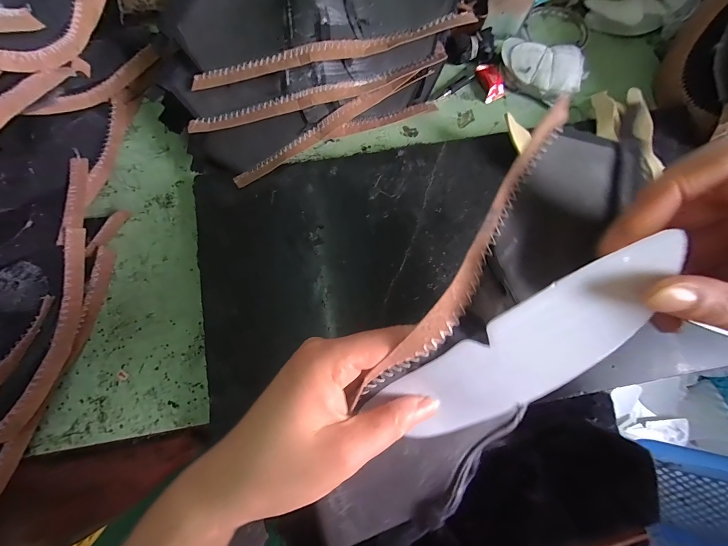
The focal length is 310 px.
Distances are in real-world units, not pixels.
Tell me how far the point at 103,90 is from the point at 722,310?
55.6 cm

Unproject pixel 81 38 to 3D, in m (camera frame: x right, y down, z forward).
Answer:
(-0.302, -0.250, 0.328)

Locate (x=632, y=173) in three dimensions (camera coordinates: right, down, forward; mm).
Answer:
(164, -61, 188)

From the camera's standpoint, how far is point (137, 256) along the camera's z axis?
346mm

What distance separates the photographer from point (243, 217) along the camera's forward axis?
329 millimetres

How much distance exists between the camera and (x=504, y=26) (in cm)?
40.7

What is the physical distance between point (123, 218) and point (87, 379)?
0.573ft

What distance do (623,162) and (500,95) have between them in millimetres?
263

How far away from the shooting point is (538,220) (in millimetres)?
181

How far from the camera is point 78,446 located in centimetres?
30.4

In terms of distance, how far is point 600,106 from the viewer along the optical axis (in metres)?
0.364

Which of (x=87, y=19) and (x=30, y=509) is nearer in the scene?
(x=30, y=509)

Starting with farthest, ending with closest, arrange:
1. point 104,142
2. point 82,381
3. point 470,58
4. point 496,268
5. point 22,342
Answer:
point 470,58, point 104,142, point 82,381, point 22,342, point 496,268

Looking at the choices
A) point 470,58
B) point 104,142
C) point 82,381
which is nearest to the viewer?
point 82,381

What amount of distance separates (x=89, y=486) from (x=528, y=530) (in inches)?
16.29

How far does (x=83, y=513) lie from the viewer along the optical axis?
0.308 metres

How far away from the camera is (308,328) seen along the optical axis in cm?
30.4

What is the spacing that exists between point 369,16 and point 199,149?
221 mm

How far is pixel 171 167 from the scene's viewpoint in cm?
37.2

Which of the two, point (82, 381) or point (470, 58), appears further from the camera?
point (470, 58)

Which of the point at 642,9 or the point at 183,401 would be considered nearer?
the point at 183,401

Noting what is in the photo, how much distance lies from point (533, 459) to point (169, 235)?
442mm

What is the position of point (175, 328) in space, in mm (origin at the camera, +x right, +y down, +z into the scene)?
(-203, 60, 331)
